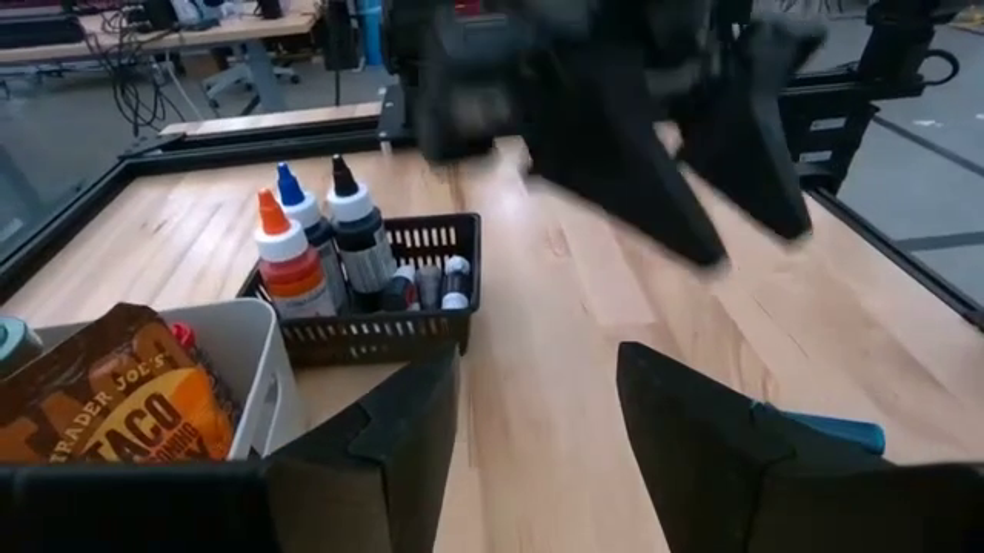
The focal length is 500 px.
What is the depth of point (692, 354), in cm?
32.2
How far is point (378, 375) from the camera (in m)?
0.321
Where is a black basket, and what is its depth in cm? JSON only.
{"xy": [366, 338], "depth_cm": 30.7}
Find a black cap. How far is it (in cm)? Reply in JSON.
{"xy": [346, 186], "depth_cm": 31.7}
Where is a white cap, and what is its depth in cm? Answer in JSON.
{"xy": [282, 246], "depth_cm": 28.6}
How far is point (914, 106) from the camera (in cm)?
256.8
